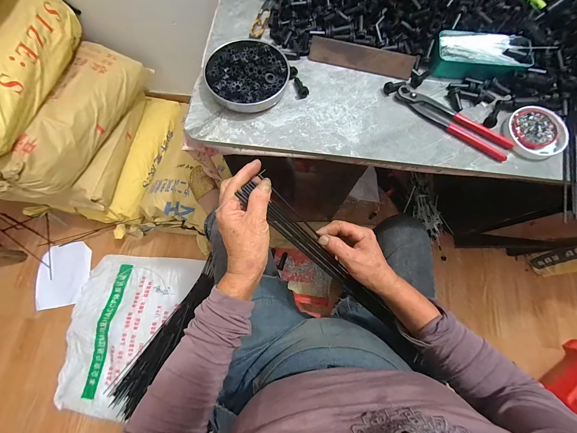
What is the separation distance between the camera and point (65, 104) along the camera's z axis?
824 mm

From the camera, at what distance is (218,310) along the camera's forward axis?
11.07 inches

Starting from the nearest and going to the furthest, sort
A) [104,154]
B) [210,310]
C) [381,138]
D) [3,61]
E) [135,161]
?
[210,310] → [381,138] → [3,61] → [104,154] → [135,161]

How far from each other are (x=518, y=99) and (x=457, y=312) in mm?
1036

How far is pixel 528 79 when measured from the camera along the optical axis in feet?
1.379

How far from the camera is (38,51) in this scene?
75.8cm

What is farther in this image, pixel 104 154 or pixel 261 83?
pixel 104 154

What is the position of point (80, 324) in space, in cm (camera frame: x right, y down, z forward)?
(-89.0, 46.0, 106.2)

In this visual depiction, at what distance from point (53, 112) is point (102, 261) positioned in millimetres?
633

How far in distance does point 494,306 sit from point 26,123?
189.2 centimetres

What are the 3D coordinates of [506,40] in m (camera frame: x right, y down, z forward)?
(0.381, -0.307, 0.433)

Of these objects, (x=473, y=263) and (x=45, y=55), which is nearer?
(x=45, y=55)

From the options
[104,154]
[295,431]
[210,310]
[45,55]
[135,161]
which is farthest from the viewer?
[135,161]

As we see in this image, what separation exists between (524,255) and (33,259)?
2358mm

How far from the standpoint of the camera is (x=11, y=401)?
3.407 ft

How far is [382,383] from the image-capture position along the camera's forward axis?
26.4cm

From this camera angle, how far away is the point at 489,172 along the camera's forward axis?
398 mm

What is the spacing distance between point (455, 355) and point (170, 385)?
1.173 feet

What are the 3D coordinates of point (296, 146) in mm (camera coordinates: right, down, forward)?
(14, -116, 409)

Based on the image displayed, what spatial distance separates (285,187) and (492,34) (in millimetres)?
917

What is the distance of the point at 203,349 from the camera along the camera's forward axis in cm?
27.5

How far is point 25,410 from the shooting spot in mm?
1027

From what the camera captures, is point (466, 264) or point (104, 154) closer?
point (104, 154)
